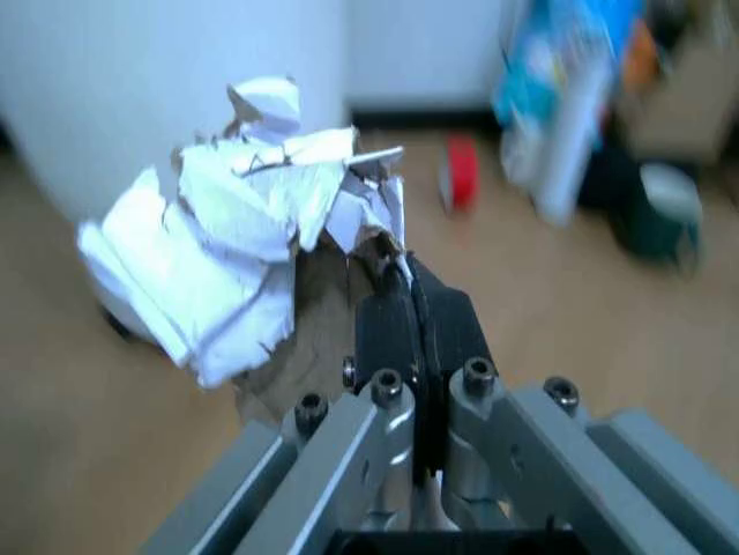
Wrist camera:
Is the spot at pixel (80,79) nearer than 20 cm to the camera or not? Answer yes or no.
No.
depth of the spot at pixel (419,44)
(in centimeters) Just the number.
81.9
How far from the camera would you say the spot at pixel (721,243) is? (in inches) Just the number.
26.8
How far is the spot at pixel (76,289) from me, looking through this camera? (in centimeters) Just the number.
62.2
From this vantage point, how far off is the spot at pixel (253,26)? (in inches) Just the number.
12.7
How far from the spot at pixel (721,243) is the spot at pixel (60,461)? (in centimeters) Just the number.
107.2
